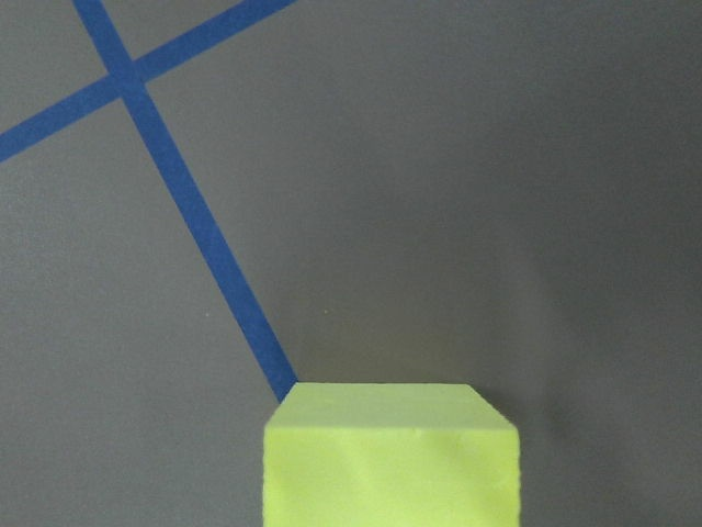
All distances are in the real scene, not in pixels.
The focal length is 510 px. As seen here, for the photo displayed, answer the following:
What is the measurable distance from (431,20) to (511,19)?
0.03 m

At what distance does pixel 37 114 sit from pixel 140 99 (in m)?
0.04

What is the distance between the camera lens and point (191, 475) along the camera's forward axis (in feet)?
0.62

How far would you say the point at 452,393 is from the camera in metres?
0.17

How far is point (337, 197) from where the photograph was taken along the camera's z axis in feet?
0.63

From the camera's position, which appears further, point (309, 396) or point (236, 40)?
point (236, 40)

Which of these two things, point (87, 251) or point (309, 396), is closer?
point (309, 396)

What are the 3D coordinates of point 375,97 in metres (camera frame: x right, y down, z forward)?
(0.009, -0.064, 0.193)

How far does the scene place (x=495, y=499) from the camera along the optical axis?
0.12m

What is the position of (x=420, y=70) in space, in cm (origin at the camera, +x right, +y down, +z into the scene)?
(2.6, -7.4, 19.3)

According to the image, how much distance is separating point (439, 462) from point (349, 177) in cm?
10.8

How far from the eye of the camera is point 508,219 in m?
0.19

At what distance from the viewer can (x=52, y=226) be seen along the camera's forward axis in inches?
7.67

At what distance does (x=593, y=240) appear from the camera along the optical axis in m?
0.19

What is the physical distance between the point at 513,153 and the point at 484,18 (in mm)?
53

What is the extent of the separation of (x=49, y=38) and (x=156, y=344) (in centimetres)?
12.6

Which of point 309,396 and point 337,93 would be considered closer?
point 309,396

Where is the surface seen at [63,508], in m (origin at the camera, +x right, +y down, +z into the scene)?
(-0.108, 0.091, 0.190)

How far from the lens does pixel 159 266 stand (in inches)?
7.59

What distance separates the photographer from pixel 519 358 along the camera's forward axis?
187mm
